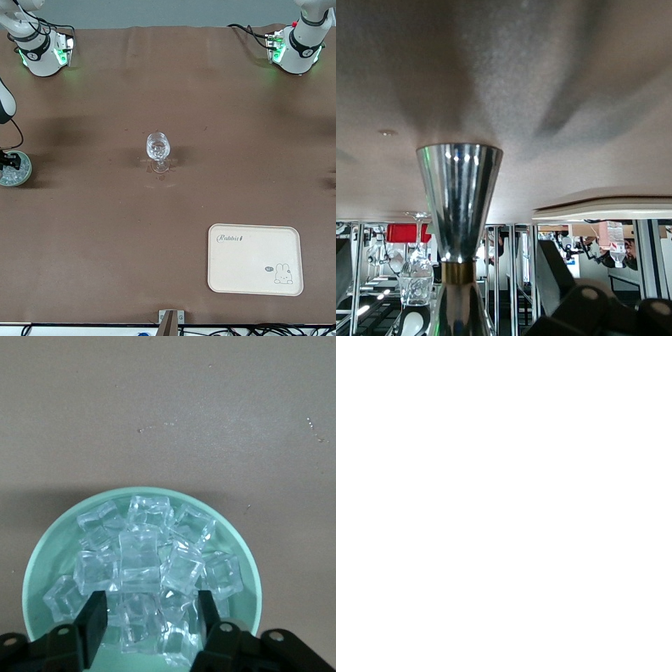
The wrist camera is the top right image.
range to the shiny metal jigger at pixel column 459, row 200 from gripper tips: 4.2 cm
